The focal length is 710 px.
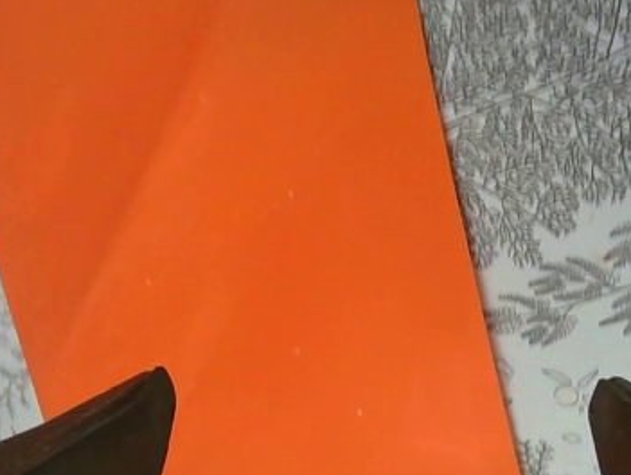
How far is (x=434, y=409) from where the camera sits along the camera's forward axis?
0.263 m

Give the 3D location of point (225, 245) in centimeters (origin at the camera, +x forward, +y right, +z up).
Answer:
(30.6, -3.7, -0.4)

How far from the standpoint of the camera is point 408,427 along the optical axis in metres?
0.271

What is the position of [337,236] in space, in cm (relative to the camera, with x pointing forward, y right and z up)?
(27.0, 0.9, 0.0)

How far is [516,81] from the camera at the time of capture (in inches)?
8.56

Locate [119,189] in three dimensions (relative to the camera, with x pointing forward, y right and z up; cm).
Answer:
(33.5, -8.8, 2.1)

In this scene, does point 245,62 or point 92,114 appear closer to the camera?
point 245,62

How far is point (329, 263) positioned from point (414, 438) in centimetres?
7.6

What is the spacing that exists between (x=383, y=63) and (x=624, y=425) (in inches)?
6.15

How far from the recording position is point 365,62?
0.247 m

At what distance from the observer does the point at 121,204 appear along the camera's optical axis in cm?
33.7

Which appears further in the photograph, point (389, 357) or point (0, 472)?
point (389, 357)

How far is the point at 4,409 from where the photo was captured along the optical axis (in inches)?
17.84

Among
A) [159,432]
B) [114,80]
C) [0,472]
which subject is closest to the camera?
[0,472]

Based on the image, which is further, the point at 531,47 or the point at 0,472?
the point at 531,47

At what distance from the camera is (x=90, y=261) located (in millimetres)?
361

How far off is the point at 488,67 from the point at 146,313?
0.204 m

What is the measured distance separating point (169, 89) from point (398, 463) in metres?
0.179

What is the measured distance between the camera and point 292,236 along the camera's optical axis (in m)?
0.283

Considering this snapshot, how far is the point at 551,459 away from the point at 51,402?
29.3 cm

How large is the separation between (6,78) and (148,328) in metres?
0.139

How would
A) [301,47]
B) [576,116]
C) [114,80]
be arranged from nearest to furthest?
[576,116] → [301,47] → [114,80]

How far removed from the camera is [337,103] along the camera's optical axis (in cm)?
25.7
